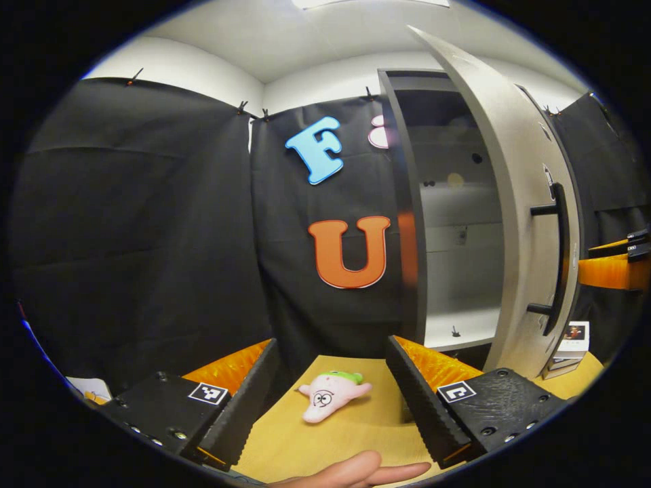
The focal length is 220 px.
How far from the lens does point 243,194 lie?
861 millimetres

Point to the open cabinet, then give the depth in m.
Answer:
(458, 224), 0.517 m

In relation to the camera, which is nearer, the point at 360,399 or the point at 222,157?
the point at 360,399

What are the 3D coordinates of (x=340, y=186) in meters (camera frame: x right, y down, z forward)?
(0.055, -0.254, 0.809)

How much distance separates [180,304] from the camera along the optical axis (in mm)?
593

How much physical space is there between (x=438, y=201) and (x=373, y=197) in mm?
277

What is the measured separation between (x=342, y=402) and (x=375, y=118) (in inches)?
44.75

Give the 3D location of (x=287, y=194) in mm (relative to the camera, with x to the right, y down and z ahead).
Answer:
(-162, -234, 880)

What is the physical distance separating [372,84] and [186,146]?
36.50 inches

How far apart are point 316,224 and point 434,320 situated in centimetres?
57.6

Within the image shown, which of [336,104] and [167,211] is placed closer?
[167,211]

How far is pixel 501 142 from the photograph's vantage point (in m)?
0.23

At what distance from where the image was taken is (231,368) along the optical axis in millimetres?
95

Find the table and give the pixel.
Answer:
[373,427]

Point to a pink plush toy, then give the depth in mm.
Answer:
(331, 394), 433 mm

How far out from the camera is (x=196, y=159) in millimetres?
657

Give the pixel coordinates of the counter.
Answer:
(339, 434)

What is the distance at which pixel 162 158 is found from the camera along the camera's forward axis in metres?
0.53

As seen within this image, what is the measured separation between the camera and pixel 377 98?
74.7 cm

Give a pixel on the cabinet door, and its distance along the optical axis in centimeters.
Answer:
(519, 224), 23.4 centimeters

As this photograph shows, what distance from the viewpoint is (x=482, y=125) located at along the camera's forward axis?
0.25 meters
